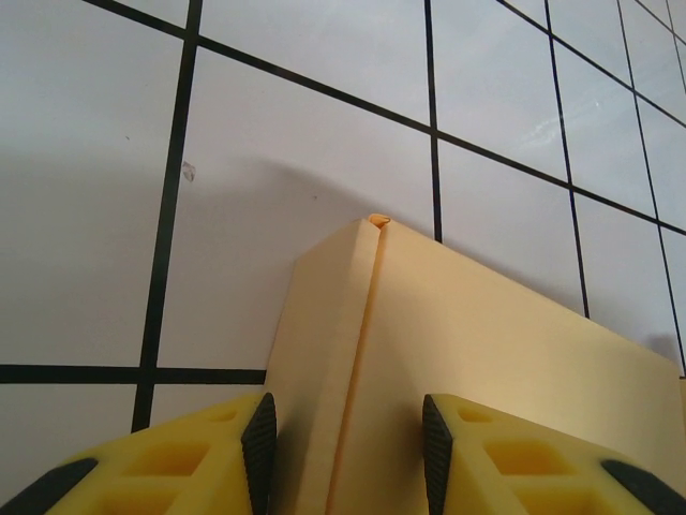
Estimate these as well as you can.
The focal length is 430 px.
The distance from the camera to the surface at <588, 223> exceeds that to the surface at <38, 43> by 124 mm.
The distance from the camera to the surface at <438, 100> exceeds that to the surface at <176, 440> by 115 mm.
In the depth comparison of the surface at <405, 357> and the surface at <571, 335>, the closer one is the surface at <405, 357>.
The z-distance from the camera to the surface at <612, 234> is 242 mm.
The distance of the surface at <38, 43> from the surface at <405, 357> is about 120 mm.
